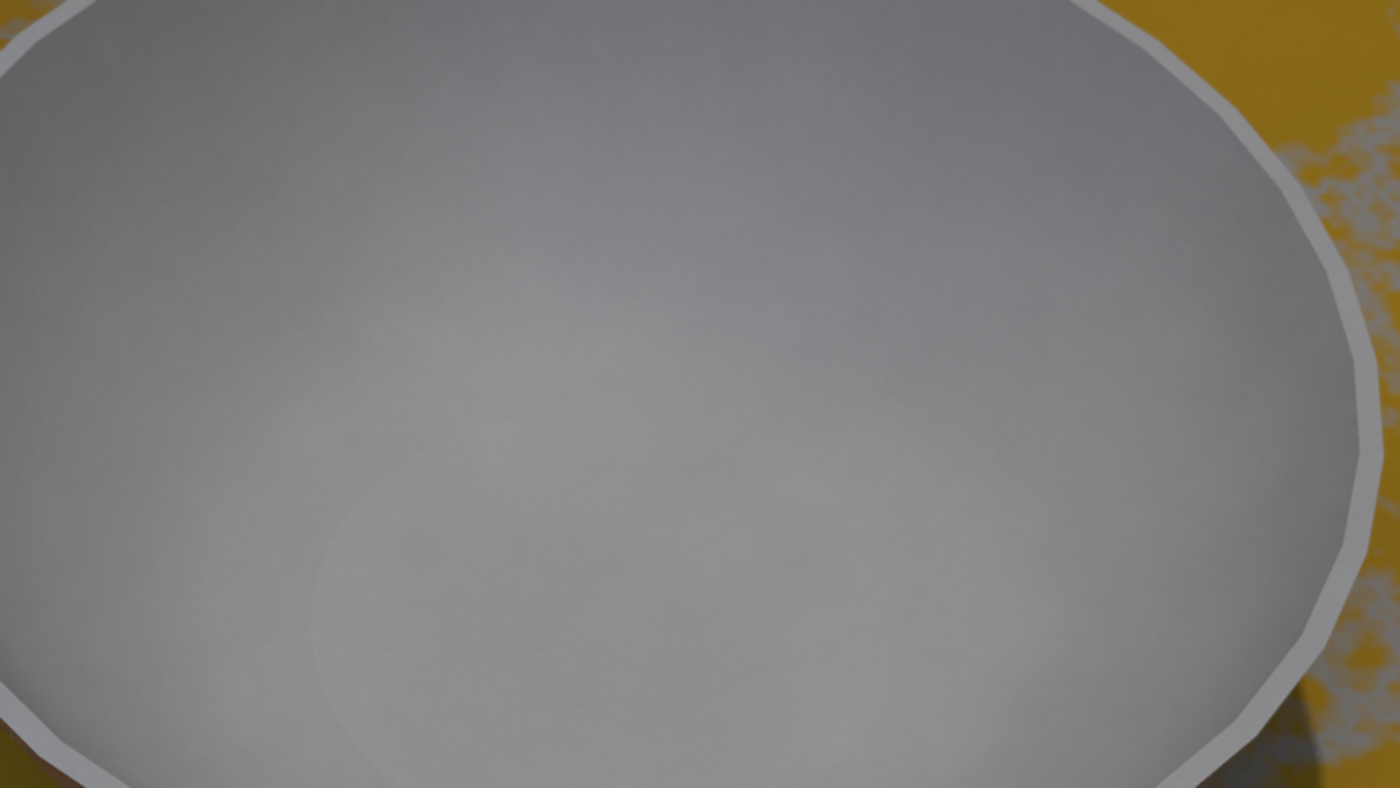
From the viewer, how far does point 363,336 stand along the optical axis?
47.0 cm

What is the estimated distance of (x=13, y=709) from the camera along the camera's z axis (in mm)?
354

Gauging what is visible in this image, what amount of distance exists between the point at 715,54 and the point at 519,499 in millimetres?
74

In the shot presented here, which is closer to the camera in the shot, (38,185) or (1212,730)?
(1212,730)

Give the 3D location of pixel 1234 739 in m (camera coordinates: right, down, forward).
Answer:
(0.061, 0.039, 0.363)

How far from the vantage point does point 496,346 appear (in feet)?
1.57

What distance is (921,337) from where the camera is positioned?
0.47 m

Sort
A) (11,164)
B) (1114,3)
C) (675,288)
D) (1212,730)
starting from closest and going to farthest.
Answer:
(1212,730), (11,164), (675,288), (1114,3)

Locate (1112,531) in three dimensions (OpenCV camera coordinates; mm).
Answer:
(57, 19, 440)

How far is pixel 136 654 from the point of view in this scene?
420 millimetres

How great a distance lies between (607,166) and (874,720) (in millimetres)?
98

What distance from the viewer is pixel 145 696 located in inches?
16.29

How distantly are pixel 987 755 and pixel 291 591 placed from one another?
9.9cm

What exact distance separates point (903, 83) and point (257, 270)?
0.324ft

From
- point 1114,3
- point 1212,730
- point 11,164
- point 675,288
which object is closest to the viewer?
point 1212,730

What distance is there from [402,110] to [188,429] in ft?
0.20

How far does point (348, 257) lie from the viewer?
47.1 cm

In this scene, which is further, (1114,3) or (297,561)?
(1114,3)

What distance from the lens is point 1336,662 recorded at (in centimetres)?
45.6

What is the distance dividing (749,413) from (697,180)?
3.7 centimetres

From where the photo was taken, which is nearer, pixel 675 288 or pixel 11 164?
pixel 11 164

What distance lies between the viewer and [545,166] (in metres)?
0.48

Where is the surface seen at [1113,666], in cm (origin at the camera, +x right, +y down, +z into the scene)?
(5.5, 3.6, 42.3)
